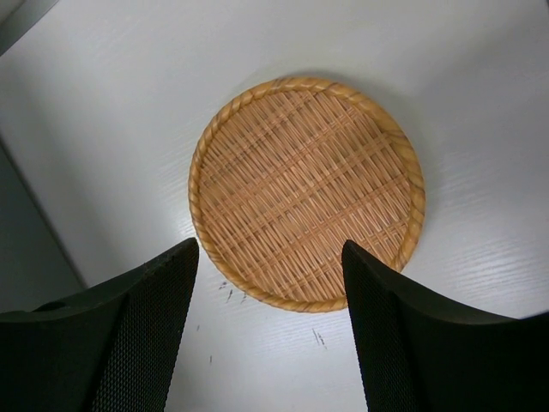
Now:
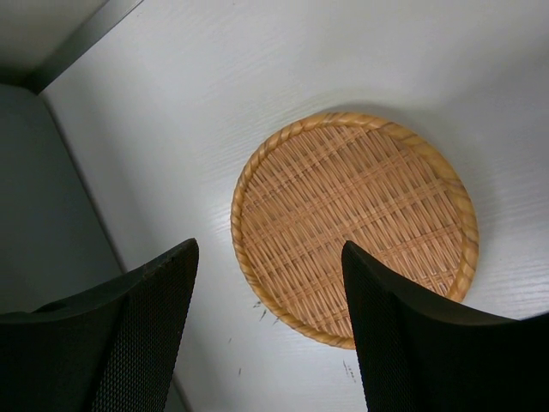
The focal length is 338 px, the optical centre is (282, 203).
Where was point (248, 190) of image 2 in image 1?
[204, 165]
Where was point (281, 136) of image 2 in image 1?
[233, 107]
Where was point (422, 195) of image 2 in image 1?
[370, 151]
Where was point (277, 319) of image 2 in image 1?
[244, 295]
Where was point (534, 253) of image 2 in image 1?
[473, 196]
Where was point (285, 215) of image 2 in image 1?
[243, 187]
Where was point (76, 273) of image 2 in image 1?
[24, 274]
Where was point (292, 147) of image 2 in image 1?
[244, 117]
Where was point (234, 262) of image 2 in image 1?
hidden
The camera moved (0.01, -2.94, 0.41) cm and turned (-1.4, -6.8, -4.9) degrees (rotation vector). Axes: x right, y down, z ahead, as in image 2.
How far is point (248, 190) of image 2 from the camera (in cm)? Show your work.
Match in image 1: (204, 165)
Lens distortion: small
With the camera's turn undone = (204, 165) rotated by (1.4, 6.8, 4.9) degrees = (249, 153)
Parallax in y = 153 - 190 = -37 px
Pixels from centre = 153 - 203 = -50 px
Depth = (focal length * move down - pixels from centre * move ahead) / parallax = (338 * (-2.94) - (-50) * 0.41) / (-37) = (-993.72 - (-20.5)) / (-37) = -973.22 / (-37) = 26.3 cm
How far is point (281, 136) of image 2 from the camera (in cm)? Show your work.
Match in image 1: (233, 107)
Lens distortion: small
With the camera's turn undone = (233, 107) rotated by (1.4, 6.8, 4.9) degrees = (282, 97)
Parallax in y = 97 - 136 = -39 px
Pixels from centre = 97 - 203 = -106 px
Depth = (focal length * move down - pixels from centre * move ahead) / parallax = (338 * (-2.94) - (-106) * 0.41) / (-39) = (-993.72 - (-43.46)) / (-39) = -950.26 / (-39) = 24.4 cm
